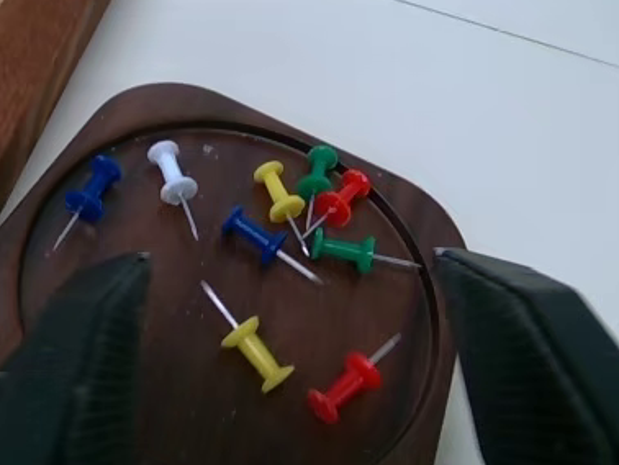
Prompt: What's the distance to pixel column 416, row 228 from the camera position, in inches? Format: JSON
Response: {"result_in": 6.2}

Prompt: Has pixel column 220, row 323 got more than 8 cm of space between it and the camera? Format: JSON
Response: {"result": true}

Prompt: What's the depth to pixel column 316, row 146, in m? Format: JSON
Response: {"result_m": 0.158}

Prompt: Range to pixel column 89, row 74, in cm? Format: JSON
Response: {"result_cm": 16.0}

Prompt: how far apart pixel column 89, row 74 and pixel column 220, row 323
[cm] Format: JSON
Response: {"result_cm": 7.7}

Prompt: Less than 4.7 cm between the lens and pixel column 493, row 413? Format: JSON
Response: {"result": false}

